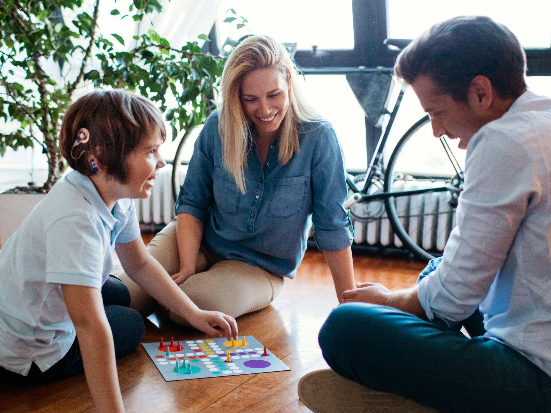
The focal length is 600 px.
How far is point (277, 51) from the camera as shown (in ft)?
5.61

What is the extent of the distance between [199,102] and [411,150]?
1.05 meters

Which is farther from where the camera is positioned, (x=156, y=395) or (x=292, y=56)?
(x=292, y=56)

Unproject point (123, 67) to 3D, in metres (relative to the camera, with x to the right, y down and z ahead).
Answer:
(-0.62, -0.56, 2.41)

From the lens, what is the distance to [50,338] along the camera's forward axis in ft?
4.29

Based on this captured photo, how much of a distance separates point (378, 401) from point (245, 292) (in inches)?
27.3

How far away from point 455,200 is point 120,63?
153 centimetres

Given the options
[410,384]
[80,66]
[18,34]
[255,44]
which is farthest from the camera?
[80,66]

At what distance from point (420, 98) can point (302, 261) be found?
1.78 m

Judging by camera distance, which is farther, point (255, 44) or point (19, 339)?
point (255, 44)

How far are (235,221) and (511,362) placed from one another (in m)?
1.01

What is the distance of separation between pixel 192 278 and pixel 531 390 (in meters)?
1.04

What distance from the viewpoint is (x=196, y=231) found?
1.92 metres

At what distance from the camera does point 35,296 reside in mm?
1247

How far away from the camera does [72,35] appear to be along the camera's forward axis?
8.02 ft

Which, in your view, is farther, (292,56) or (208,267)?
(292,56)

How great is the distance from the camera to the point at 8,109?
2515mm

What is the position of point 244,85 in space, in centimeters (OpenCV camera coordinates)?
(-9, -35, 170)

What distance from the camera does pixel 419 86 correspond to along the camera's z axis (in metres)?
1.07

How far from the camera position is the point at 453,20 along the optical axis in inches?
40.5

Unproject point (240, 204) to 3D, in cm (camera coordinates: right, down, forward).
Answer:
(-11, -1, 185)

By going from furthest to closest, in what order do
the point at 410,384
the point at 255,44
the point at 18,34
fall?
the point at 18,34, the point at 255,44, the point at 410,384

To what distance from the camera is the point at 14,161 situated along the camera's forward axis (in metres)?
3.63
